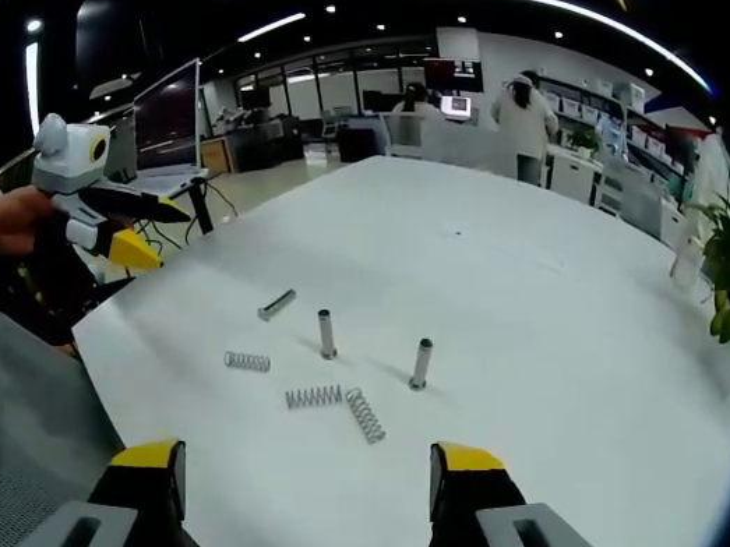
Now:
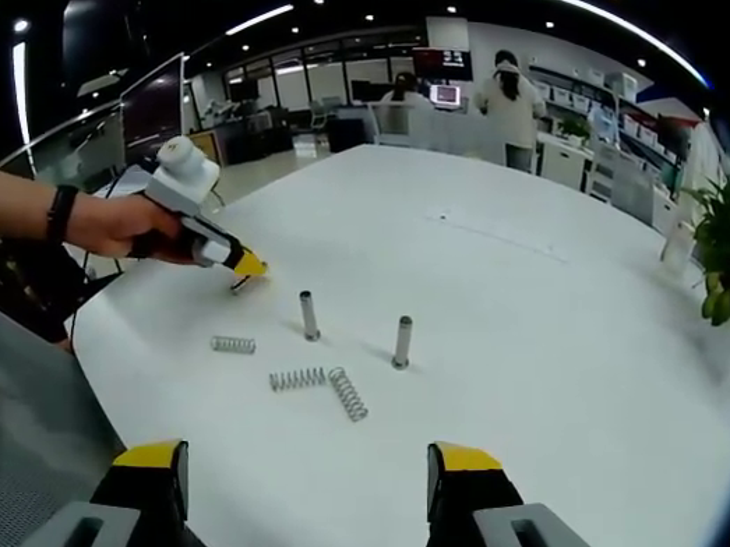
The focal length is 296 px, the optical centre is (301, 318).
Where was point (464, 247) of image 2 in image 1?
[479, 264]
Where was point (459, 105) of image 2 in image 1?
[470, 116]
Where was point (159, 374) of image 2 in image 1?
[170, 388]
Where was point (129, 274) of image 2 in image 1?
[139, 281]
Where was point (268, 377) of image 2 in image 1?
[284, 394]
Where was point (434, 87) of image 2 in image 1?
[445, 98]
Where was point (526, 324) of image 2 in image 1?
[541, 344]
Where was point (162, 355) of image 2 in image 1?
[173, 368]
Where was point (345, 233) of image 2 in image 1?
[360, 248]
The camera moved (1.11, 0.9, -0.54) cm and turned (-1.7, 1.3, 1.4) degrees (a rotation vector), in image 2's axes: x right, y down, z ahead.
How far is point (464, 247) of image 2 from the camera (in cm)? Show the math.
Match in image 1: (479, 264)
Lens distortion: too large to triangulate
Estimated depth ~ 40.7 cm
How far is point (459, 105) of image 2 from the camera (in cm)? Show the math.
Match in image 1: (470, 116)
Lens distortion: too large to triangulate
Estimated depth ~ 218.6 cm
